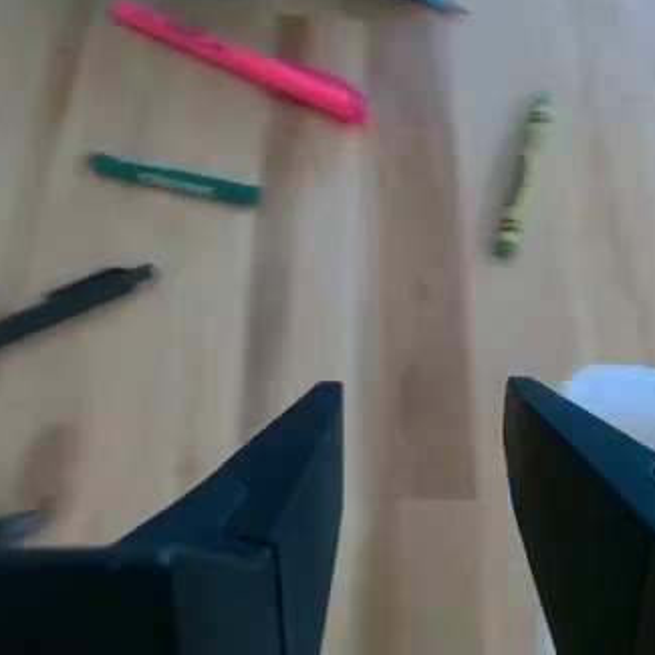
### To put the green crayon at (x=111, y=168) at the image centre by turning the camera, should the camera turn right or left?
Left.

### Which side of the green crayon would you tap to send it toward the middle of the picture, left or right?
Left.

